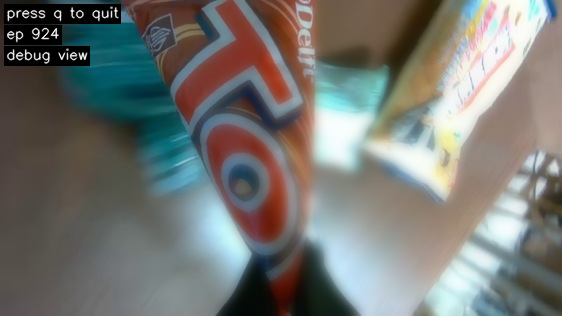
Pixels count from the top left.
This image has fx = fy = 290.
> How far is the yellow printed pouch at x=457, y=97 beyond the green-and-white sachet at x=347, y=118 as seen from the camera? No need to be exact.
0.03m
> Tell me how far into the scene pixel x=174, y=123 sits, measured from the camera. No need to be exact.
0.16m
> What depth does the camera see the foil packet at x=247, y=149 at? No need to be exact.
0.07m
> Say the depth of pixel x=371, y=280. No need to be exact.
0.33m
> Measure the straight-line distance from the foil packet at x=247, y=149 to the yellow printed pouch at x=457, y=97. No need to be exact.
0.22m
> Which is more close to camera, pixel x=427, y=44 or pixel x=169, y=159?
pixel x=169, y=159
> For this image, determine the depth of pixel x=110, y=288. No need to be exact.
0.18m
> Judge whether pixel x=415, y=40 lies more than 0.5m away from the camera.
no
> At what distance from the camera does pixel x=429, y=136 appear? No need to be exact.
0.22m
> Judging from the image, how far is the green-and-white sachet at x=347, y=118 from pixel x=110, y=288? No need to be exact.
0.19m
